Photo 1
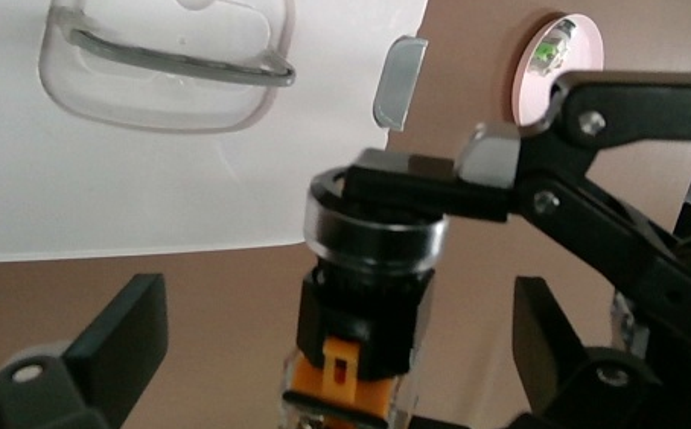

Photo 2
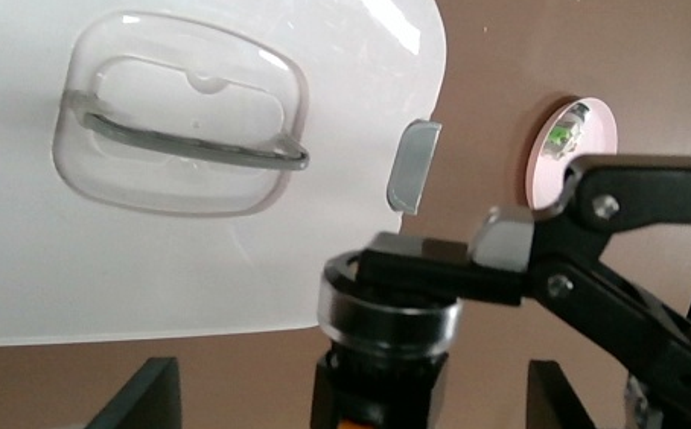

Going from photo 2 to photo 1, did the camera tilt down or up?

Down

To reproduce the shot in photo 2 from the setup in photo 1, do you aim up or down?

Up

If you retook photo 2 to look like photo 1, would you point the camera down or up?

Down

